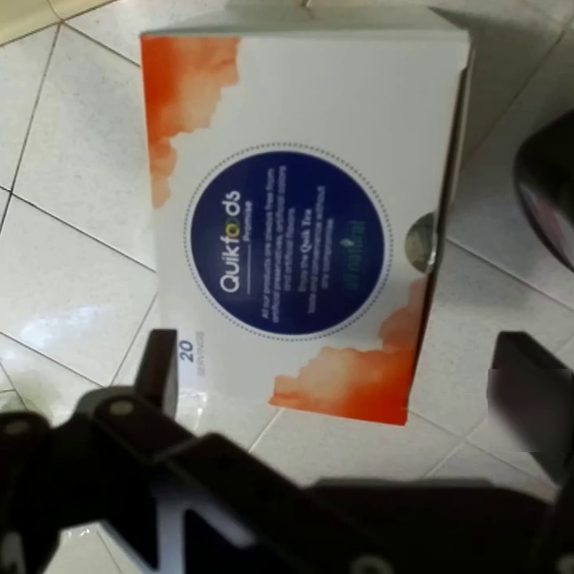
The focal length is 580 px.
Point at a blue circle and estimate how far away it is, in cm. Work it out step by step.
Position in the image: (282, 206)
Endpoints: (191, 251), (383, 234)
Apparent size = √((383 − 191)² + (251 − 234)²) = 193 px
Actual size ≈ 6.5 cm
Depth = focal length × actual size / apparent size = 580 × 6.5 / 193 = 19.5 cm
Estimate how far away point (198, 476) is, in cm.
8.8
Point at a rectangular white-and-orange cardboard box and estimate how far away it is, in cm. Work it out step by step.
Position in the image: (307, 98)
Endpoints: (150, 187), (444, 219)
Apparent size = √((444 − 150)² + (219 − 187)²) = 296 px
Actual size ≈ 9.6 cm
Depth = focal length × actual size / apparent size = 580 × 9.6 / 296 = 18.8 cm
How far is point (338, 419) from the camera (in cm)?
39.4
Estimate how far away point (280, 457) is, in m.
0.421
